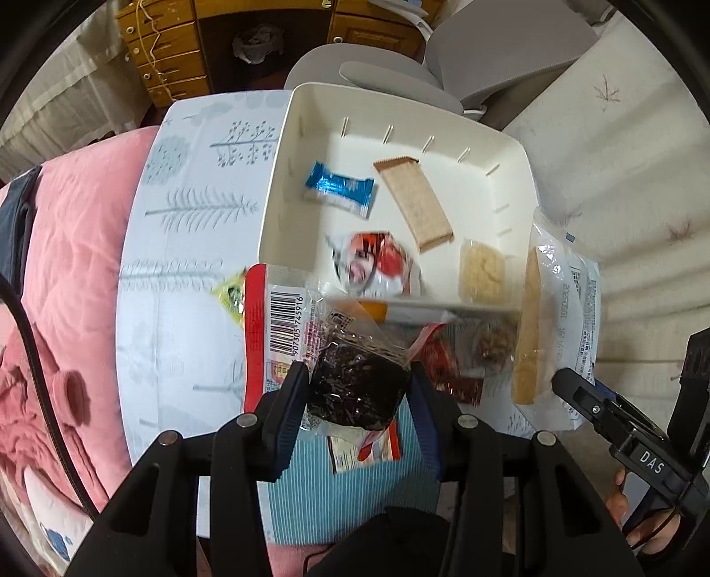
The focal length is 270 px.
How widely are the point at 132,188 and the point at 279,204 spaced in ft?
1.36

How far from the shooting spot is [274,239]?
0.829 feet

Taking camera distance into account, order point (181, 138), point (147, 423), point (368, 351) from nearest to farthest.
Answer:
point (368, 351) → point (147, 423) → point (181, 138)

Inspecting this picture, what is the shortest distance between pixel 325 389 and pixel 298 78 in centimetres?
79.1

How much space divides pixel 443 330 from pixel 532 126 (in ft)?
1.45

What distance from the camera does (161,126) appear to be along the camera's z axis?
0.923 feet

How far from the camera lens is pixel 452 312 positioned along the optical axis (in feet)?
0.86

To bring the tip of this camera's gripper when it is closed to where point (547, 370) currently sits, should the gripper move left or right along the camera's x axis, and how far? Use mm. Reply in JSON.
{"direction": "right", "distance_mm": 118}

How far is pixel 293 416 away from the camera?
8.6cm

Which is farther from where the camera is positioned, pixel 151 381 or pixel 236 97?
pixel 236 97

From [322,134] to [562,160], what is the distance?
42.1cm

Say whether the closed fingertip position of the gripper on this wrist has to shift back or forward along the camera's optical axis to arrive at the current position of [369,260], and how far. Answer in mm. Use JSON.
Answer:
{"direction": "forward", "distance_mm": 127}

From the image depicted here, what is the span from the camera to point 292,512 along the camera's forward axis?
0.868ft

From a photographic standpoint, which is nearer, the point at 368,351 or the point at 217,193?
the point at 368,351

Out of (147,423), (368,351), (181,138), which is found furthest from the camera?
(181,138)

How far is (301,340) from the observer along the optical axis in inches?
4.55

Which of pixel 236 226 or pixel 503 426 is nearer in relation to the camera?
pixel 236 226

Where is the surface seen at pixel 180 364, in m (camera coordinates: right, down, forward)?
(-0.199, 0.072, 0.263)

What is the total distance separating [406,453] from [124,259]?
44.0 cm

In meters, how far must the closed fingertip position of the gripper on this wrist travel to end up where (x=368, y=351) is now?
0.03

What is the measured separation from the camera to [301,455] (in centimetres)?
27.8

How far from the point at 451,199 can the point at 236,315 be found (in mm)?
315

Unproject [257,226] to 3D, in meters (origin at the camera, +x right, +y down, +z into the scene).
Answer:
(-0.112, -0.087, 0.297)

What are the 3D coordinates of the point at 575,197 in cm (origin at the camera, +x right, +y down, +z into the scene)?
(39.0, -18.2, 33.8)

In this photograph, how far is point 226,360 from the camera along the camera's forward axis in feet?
0.90

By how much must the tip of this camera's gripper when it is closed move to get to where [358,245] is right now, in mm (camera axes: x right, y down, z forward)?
(5, -89, 134)

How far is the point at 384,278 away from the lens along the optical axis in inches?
10.00
